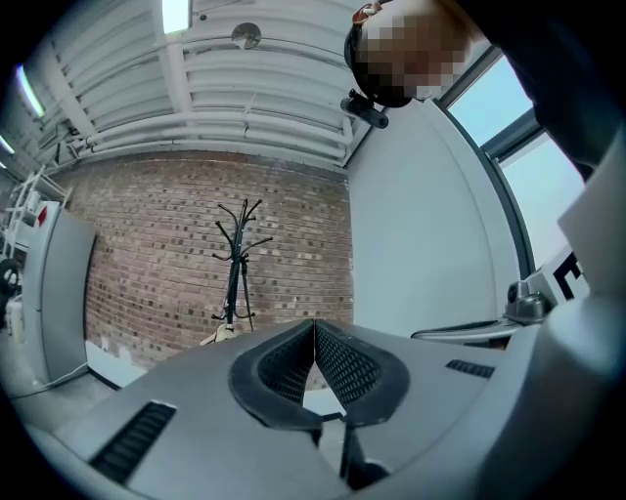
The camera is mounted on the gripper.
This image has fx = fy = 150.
Operator: Can you tell how much farther the camera is from pixel (273, 147) than from the pale beige bag seen at (222, 333)? (Unit: metres) Roughly is fine. Just the number.
Robot: 0.61
Operator: Between the pale beige bag seen at (222, 333) and pixel (382, 288), what's the distance? (Unit: metres) Roughly is fine. Just the number.
Robot: 1.04
Operator: How much distance separates the camera from the black coat rack seen at (235, 255)? (Unit: metres) Roughly is fine. Just the number.
Robot: 0.76
Operator: i need the depth for pixel (325, 151)
(Unit: metres) Roughly is fine. Just the number.
Robot: 1.27
Operator: distance camera pixel (324, 218)
(Unit: metres) Roughly is fine. Just the number.
Robot: 1.38
